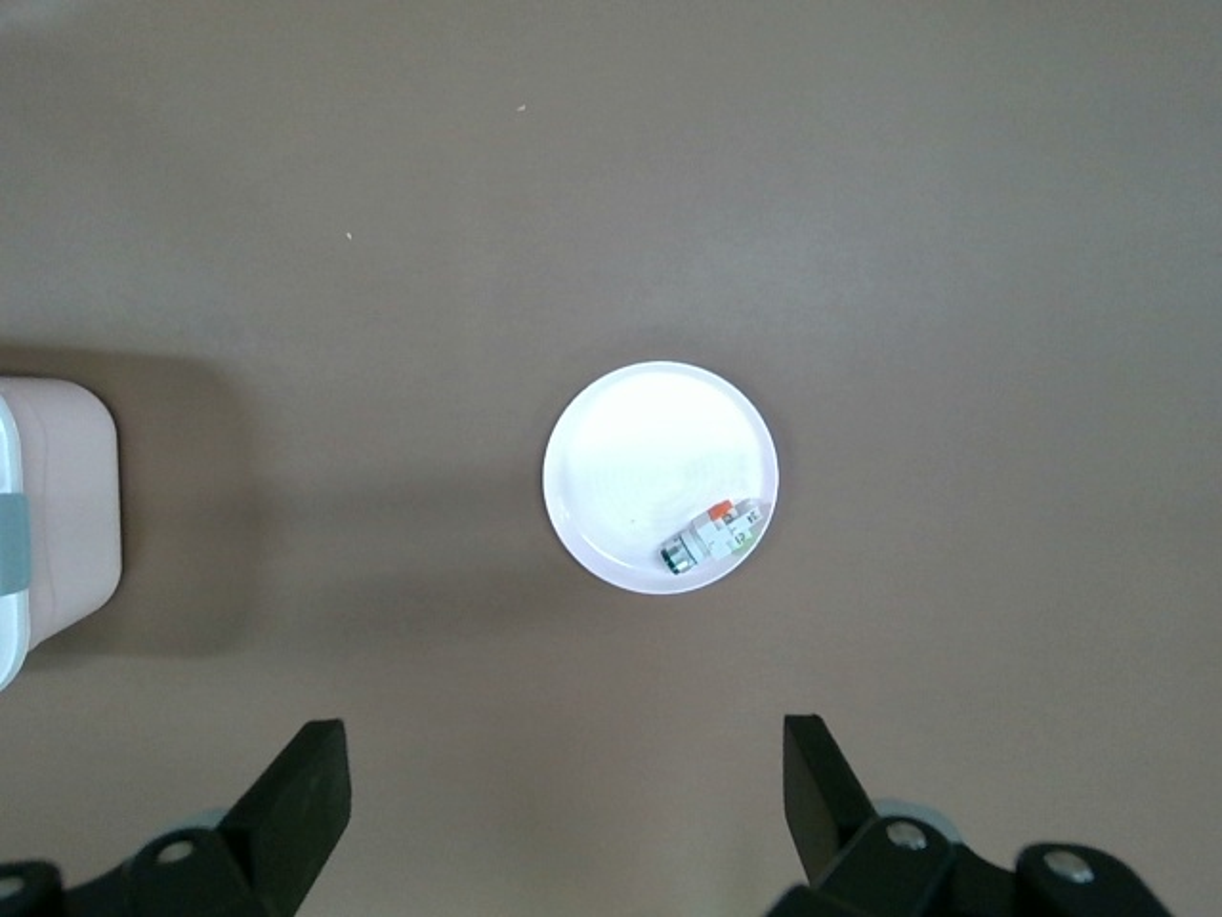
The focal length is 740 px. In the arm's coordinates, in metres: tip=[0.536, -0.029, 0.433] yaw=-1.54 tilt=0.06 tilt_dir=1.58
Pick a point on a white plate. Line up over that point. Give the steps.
White plate: pixel (659, 444)
Spot straight below the gripper: (627, 473)
Gap right in the image ≈ 0.026 m
Gap up in the image ≈ 0.023 m
Image right, in the arm's axes = (cos(yaw), sin(yaw)) = (cos(-1.54), sin(-1.54)) = (0.031, -1.000)
Image up, in the arm's axes = (-sin(yaw), cos(yaw)) = (1.000, 0.031)
Move = gap right × image right + gap up × image up = 0.026 × (0.031, -1.000) + 0.023 × (1.000, 0.031) = (0.024, -0.025) m
Goal = tip + move = (0.536, -0.029) + (0.024, -0.025) = (0.560, -0.054) m
Distance to move = √(0.024² + (-0.025)²) = 0.035 m
Lined up to begin with (within 0.02 m)? 0.035 ≥ 0.02, so no
